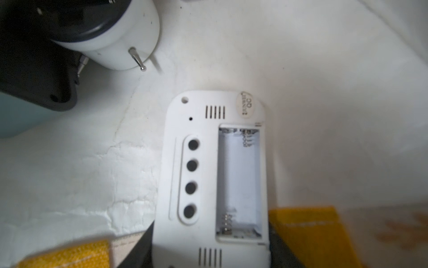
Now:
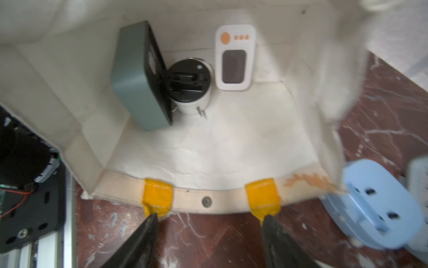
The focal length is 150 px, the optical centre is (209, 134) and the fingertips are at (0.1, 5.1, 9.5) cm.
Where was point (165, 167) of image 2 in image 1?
[84, 206]
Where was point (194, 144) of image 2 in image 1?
[144, 132]
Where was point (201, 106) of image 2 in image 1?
[141, 46]
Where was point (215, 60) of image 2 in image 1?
out of view
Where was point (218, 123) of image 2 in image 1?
[186, 76]
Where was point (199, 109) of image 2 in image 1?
[136, 52]
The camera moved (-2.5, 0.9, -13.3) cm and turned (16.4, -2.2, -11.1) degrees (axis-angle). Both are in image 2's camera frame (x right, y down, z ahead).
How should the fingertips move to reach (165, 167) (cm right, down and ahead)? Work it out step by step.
Same point in image 1: (84, 206)
Lens distortion: small
With the camera's turn undone = (84, 206) rotated by (-16.4, 2.2, 11.1) degrees = (55, 233)
Parallax in x = 55 - 165 = -110 px
Pixels from centre = 55 - 209 = -154 px
Depth = (focal length * move right - pixels from centre * move ahead) / parallax = (150 * (-2.5) - (-154) * (-13.3)) / (-110) = (-375 - 2048.2) / (-110) = -2423.2 / (-110) = 22.0 cm
Right of the camera ~ -6.5 cm
Down from the camera ~ 4.5 cm
From the fingertips = (right, down, depth) - fingertips = (-6.5, 4.5, 22.0) - (0.1, 5.1, 9.5) = (-6.6, -0.6, 12.5) cm
Is that point where the fingertips would close? no
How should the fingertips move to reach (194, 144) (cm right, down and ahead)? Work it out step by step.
Same point in image 1: (144, 132)
Lens distortion: small
With the camera's turn undone = (144, 132) rotated by (-16.4, 2.2, 11.1) degrees = (147, 163)
Parallax in x = 147 - 194 = -47 px
Pixels from centre = 147 - 209 = -62 px
Depth = (focal length * move right - pixels from centre * move ahead) / parallax = (150 * (-2.5) - (-62) * (-13.3)) / (-47) = (-375 - 824.6) / (-47) = -1199.6 / (-47) = 25.5 cm
Right of the camera ~ -2.5 cm
Down from the camera ~ 1.5 cm
From the fingertips = (right, down, depth) - fingertips = (-2.5, 1.5, 25.5) - (0.1, 5.1, 9.5) = (-2.6, -3.6, 16.0) cm
Is that point where the fingertips would close? no
